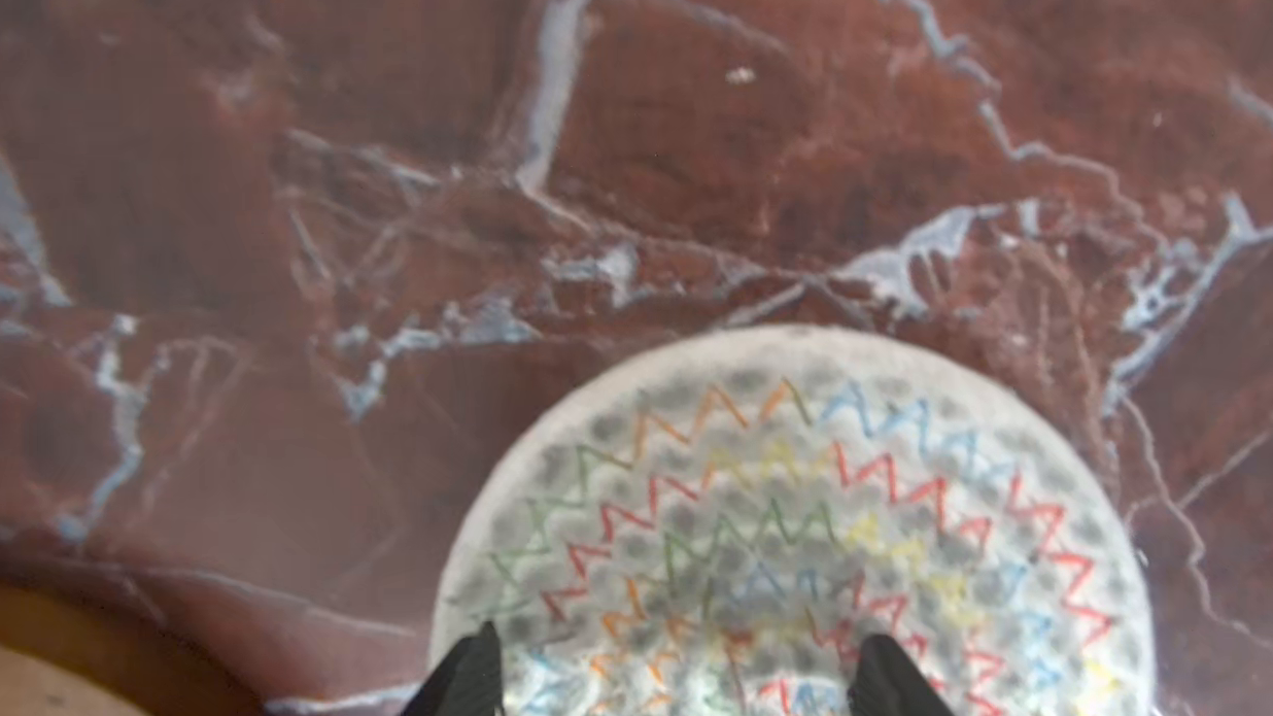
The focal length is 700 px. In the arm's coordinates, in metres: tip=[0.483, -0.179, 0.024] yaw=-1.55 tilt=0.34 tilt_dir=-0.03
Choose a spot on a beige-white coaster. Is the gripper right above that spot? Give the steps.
Beige-white coaster: pixel (792, 553)
Going straight down, the gripper lands at: (670, 662)
Error right in the picture ≈ 0.017 m
Error up in the picture ≈ 0.015 m
Picture right, in the arm's axes = (cos(yaw), sin(yaw)) = (cos(-1.55), sin(-1.55)) = (0.021, -1.000)
Picture up, in the arm's axes = (-sin(yaw), cos(yaw)) = (1.000, 0.021)
Move = error right × picture right + error up × picture up = 0.017 × (0.021, -1.000) + 0.015 × (1.000, 0.021) = (0.015, -0.017) m
Target = tip + move = (0.483, -0.179) + (0.015, -0.017) = (0.498, -0.196) m
Length of the move = √(0.015² + (-0.017)²) = 0.023 m
Lined up (within 0.02 m)? 0.023 ≥ 0.02, so no
